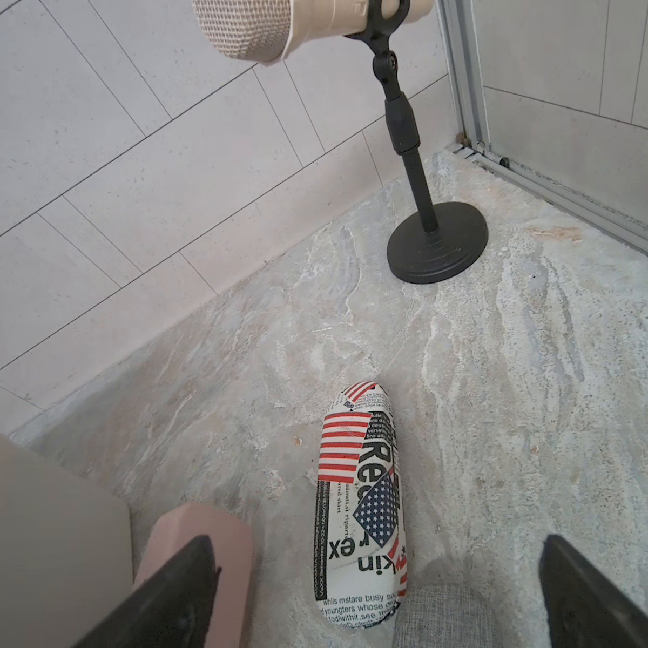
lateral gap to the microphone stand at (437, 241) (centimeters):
6.7 right
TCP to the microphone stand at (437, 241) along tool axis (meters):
0.336
